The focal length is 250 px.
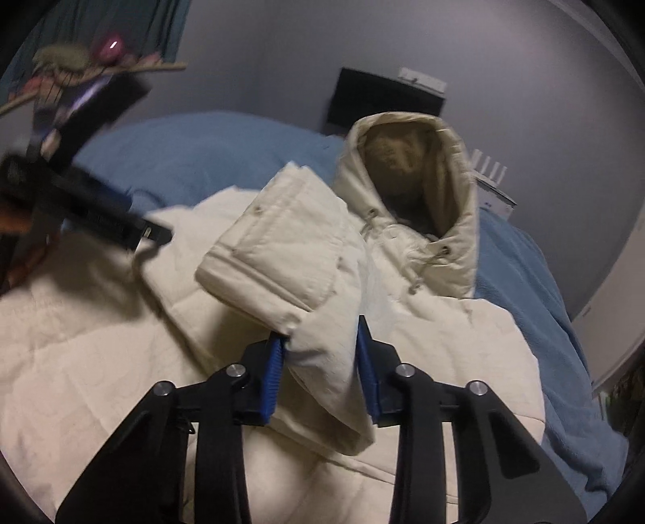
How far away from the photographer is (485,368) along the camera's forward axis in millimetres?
227

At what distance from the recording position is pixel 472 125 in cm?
119.7

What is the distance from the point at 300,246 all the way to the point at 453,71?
1.817 metres

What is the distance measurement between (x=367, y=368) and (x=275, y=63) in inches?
89.62

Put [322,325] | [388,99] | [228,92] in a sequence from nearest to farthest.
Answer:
[322,325] → [388,99] → [228,92]

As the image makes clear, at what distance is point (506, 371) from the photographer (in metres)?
0.230

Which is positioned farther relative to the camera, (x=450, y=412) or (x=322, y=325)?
(x=322, y=325)

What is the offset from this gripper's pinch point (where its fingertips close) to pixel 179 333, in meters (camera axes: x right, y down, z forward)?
(-0.106, 0.014, 0.028)

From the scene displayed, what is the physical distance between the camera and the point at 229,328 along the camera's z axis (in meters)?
0.147

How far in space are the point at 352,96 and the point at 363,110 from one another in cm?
12.2

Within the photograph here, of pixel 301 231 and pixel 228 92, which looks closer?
pixel 301 231

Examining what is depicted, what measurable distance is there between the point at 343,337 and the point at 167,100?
6.812ft

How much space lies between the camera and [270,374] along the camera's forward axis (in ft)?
0.262

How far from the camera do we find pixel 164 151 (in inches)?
18.28

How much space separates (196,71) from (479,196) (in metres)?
2.227

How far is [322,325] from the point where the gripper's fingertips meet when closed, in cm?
3.1

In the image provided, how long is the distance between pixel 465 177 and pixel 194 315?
1.219ft

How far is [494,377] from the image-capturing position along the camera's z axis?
0.222 meters

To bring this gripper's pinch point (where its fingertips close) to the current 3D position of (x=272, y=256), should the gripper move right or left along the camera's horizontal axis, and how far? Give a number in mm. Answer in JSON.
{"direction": "left", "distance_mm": 21}

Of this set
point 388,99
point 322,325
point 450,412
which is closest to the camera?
point 450,412

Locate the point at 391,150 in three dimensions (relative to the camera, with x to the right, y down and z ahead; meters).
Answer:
(0.118, -0.192, 0.379)

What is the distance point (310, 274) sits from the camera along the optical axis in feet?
0.350

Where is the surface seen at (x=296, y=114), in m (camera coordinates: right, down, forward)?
(-0.201, -1.176, 1.699)

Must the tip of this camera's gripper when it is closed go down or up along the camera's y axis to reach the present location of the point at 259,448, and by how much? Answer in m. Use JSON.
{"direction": "down", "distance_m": 0.097}

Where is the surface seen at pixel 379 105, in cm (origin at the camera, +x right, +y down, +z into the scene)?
(37.1, -101.6, 132.3)

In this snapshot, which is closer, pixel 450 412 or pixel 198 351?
pixel 450 412

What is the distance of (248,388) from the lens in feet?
0.239
